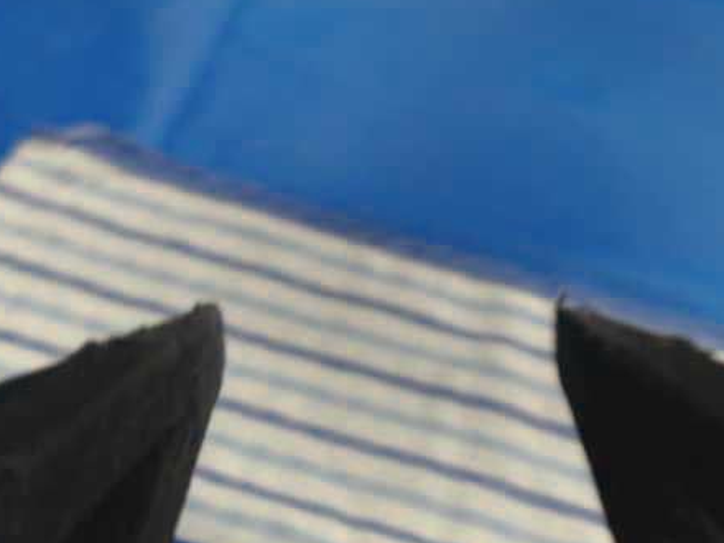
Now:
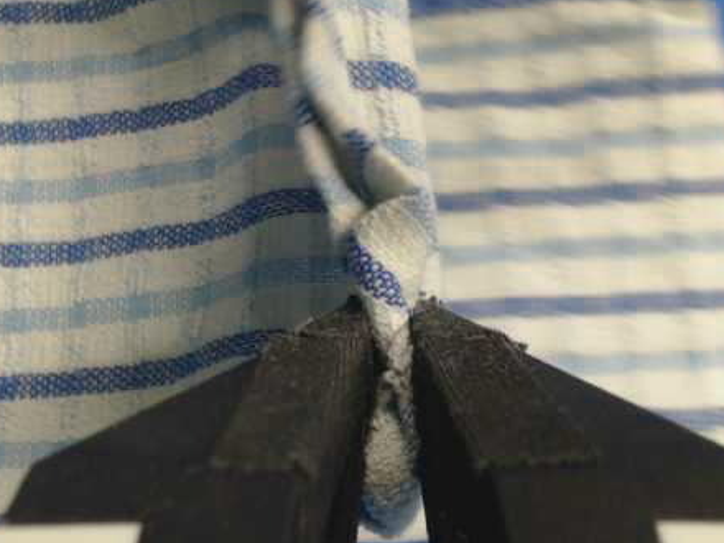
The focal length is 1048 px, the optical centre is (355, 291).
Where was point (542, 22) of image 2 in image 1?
out of view
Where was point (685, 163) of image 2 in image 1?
out of view
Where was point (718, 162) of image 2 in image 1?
out of view
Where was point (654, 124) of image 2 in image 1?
out of view
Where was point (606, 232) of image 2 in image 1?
out of view
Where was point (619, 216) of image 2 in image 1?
out of view
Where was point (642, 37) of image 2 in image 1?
out of view
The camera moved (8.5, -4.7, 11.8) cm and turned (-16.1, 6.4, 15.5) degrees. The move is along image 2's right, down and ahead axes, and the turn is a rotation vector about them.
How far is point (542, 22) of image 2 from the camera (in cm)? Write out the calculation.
Match in image 1: out of view, so can't triangulate
Depth ≈ 26.4 cm
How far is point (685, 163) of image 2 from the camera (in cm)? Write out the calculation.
Match in image 1: out of view, so can't triangulate
Depth ≈ 25.1 cm
